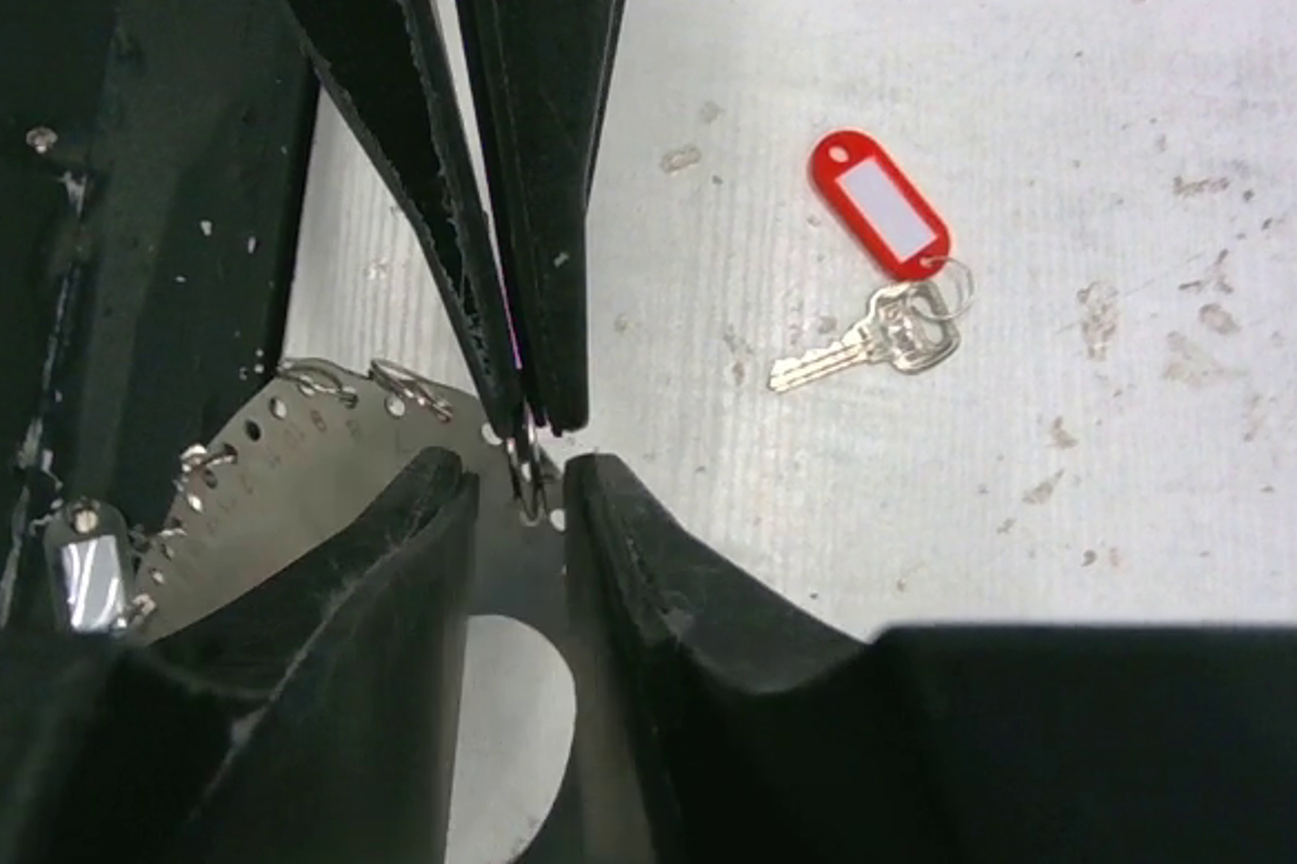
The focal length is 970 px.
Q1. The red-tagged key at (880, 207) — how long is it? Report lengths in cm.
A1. The estimate for the length of the red-tagged key at (880, 207) is 4.9 centimetres.

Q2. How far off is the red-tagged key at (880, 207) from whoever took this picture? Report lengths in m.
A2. Measured from the camera, the red-tagged key at (880, 207) is 0.271 metres away.

